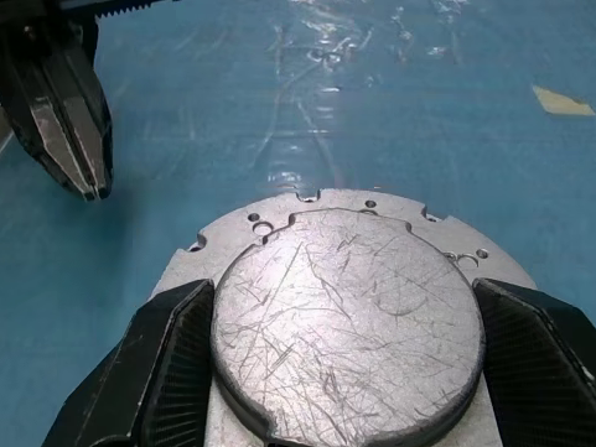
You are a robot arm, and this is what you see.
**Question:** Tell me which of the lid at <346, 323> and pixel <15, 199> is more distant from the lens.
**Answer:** In terms of distance to the camera, between the lid at <346, 323> and pixel <15, 199> the larger belongs to pixel <15, 199>.

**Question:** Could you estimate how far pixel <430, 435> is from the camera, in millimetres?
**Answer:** Along the camera's viewing axis, pixel <430, 435> is 76 millimetres out.

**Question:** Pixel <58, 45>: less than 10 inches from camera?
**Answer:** yes

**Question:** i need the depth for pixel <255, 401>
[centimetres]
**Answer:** Pixel <255, 401> has a depth from the camera of 8 centimetres.

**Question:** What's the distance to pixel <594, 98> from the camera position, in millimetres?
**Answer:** Seen from the camera, pixel <594, 98> lies at a depth of 272 millimetres.

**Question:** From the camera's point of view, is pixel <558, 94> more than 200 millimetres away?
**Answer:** yes

